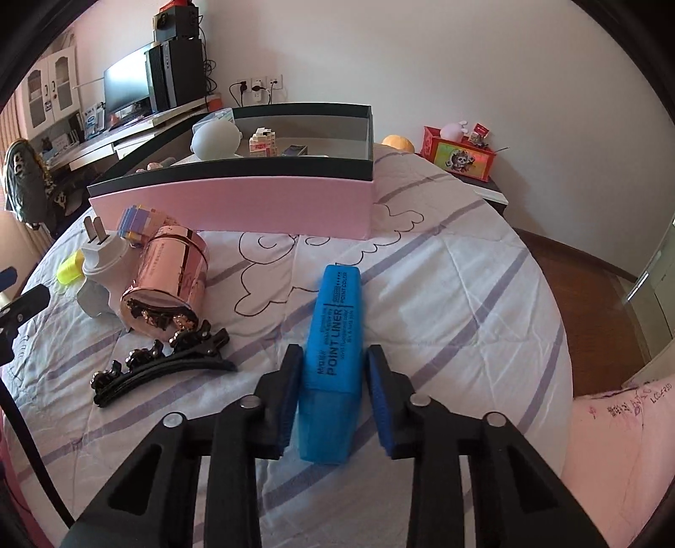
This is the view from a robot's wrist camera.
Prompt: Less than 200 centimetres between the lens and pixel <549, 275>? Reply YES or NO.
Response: YES

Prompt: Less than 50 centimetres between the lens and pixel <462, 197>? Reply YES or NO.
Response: YES

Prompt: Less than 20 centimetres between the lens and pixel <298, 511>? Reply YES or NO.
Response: YES

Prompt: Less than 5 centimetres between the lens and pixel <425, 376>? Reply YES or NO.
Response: NO

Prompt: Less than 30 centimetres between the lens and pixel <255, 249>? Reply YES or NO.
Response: YES

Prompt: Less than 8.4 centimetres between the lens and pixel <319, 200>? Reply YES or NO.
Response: NO

